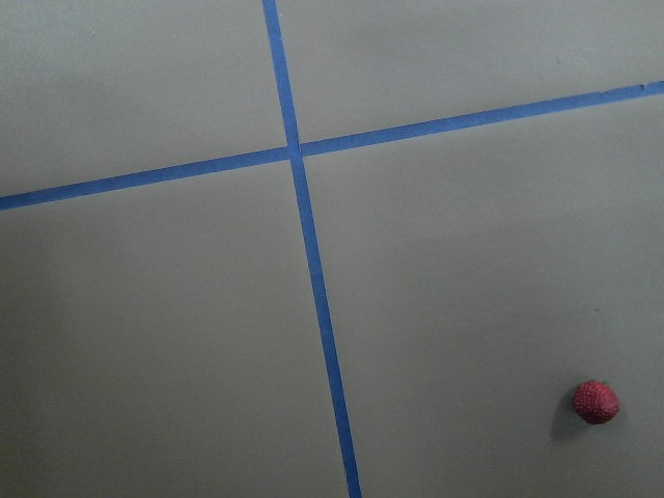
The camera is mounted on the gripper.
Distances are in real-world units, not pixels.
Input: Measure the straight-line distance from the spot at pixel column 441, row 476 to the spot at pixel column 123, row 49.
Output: Best guess: 406 mm.
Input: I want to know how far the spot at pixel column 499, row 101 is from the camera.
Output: 359 mm or so.
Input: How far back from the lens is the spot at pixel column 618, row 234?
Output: Maybe 364 mm.
